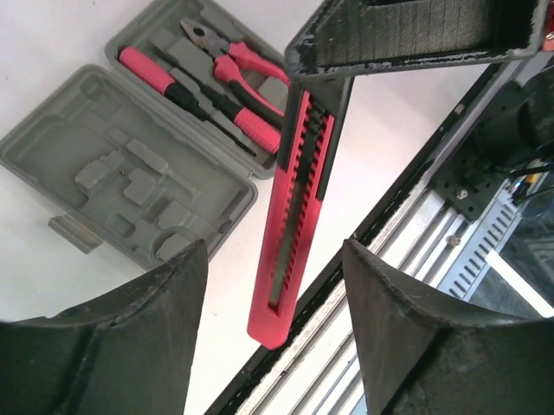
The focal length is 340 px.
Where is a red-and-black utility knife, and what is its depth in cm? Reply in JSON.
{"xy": [310, 134], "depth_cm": 13.9}
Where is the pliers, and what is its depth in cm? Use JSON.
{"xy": [234, 56], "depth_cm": 34.1}
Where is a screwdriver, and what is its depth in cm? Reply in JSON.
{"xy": [133, 60], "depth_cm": 31.5}
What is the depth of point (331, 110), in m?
0.135
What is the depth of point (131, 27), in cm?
32.1
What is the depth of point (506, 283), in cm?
38.8
